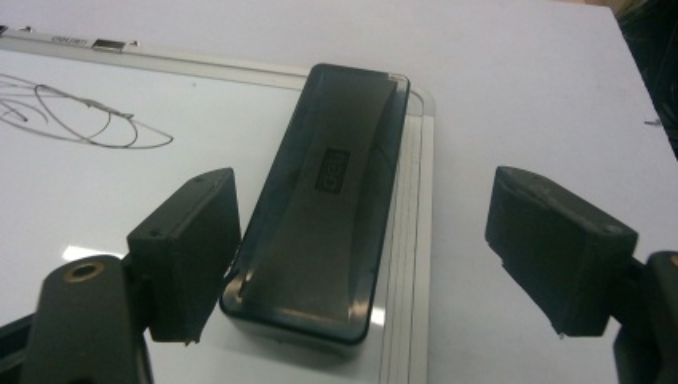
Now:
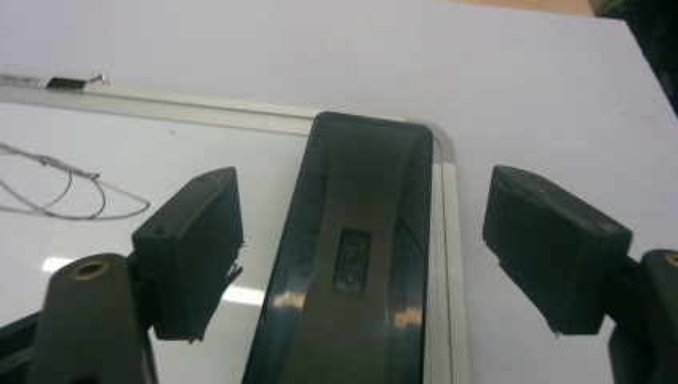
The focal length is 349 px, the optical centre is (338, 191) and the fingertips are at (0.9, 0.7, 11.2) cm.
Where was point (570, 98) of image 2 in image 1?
[549, 72]
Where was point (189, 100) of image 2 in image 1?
[209, 59]
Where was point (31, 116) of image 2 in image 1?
[79, 69]
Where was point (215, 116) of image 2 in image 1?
[229, 73]
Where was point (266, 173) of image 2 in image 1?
[268, 120]
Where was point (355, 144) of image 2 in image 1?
[342, 89]
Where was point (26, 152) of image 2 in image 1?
[75, 96]
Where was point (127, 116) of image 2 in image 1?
[157, 71]
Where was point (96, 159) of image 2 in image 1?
[131, 103]
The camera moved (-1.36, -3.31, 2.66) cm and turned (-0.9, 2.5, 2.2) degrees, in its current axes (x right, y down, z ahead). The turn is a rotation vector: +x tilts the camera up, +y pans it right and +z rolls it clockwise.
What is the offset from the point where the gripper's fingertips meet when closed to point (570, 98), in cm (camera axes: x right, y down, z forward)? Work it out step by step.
Match in image 1: (549, 72)
Lens distortion: small
Corrected for the turn = (549, 72) rotated by (0.9, -2.5, -2.2) degrees = (525, 61)
Disparity in x = 525 - 570 = -45 px
Pixels from centre = 525 - 338 = 187 px
Depth = (focal length · move right - pixels from centre · move ahead) / disparity = (349 · (-1.36) - 187 · 2.66) / (-45) = (-474.64 - 497.42) / (-45) = -972.06 / (-45) = 21.6 cm
Right of the camera = (x - centre x) · depth / focal length = (570 - 338) · 21.6 / 349 = 14.4 cm
Down from the camera = (y - centre y) · depth / focal length = (98 - 191) · 21.6 / 349 = -5.8 cm
Offset = (right, down, depth) - fingertips = (14.4, -5.8, 21.6) - (0.9, 0.7, 11.2) = (13.5, -6.5, 10.4) cm
Between the fingers? no
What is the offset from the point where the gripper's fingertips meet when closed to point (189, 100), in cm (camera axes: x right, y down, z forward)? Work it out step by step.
Match in image 1: (209, 59)
Lens distortion: small
Corrected for the turn = (209, 59) rotated by (0.9, -2.5, -2.2) degrees = (185, 56)
Disparity in y = 56 - 100 = -44 px
Pixels from centre = 56 - 191 = -135 px
Depth = (focal length · move down - pixels from centre · move ahead) / disparity = (349 · (-3.31) - (-135) · 2.66) / (-44) = (-1155.19 - (-359.1)) / (-44) = -796.09 / (-44) = 18.1 cm
Right of the camera = (x - centre x) · depth / focal length = (189 - 338) · 18.1 / 349 = -7.7 cm
Down from the camera = (y - centre y) · depth / focal length = (100 - 191) · 18.1 / 349 = -4.7 cm
Offset = (right, down, depth) - fingertips = (-7.7, -4.7, 18.1) - (0.9, 0.7, 11.2) = (-8.6, -5.4, 6.9) cm
Between the fingers? no
